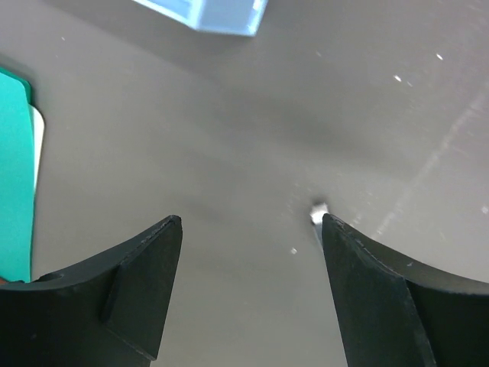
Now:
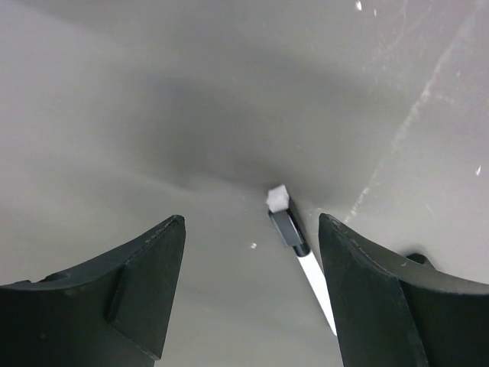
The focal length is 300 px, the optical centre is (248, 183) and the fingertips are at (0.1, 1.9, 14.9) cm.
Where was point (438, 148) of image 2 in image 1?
[452, 188]
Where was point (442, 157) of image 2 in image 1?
[456, 195]
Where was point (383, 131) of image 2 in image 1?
[408, 170]
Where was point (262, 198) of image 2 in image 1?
[306, 211]
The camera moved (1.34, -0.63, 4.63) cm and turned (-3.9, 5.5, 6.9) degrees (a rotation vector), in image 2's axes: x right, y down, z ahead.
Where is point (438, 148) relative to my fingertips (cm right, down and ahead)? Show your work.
Same point in image 1: (452, 188)
Lens distortion: small
With the camera's turn undone = (452, 188) rotated by (3.9, -5.5, -6.9) degrees = (411, 146)
Shift in x = 411 - 438 = -27 px
Pixels from centre = 411 - 248 = 163 px
Depth = (focal length * move right - pixels from centre * move ahead) / shift = (300 * 1.34 - 163 * 4.63) / (-27) = (402 - 754.69) / (-27) = -352.69 / (-27) = 13.1 cm
Right of the camera = (x - centre x) * depth / focal length = (438 - 248) * 13.1 / 300 = 8.3 cm
Down from the camera = (y - centre y) * depth / focal length = (148 - 183) * 13.1 / 300 = -1.5 cm
From the fingertips = (right, down, depth) - fingertips = (8.3, -1.5, 13.1) - (0.1, 1.9, 14.9) = (8.2, -3.4, -1.8) cm
Is that point where the fingertips would close? no
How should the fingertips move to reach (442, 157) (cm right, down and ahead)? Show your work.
Same point in image 1: (456, 195)
Lens distortion: small
With the camera's turn undone = (456, 195) rotated by (3.9, -5.5, -6.9) degrees = (415, 152)
Shift in x = 415 - 442 = -27 px
Pixels from centre = 415 - 248 = 167 px
Depth = (focal length * move right - pixels from centre * move ahead) / shift = (300 * 1.34 - 167 * 4.63) / (-27) = (402 - 773.21) / (-27) = -371.21 / (-27) = 13.7 cm
Right of the camera = (x - centre x) * depth / focal length = (442 - 248) * 13.7 / 300 = 8.9 cm
Down from the camera = (y - centre y) * depth / focal length = (157 - 183) * 13.7 / 300 = -1.2 cm
From the fingertips = (right, down, depth) - fingertips = (8.9, -1.2, 13.7) - (0.1, 1.9, 14.9) = (8.8, -3.1, -1.2) cm
Is that point where the fingertips would close? no
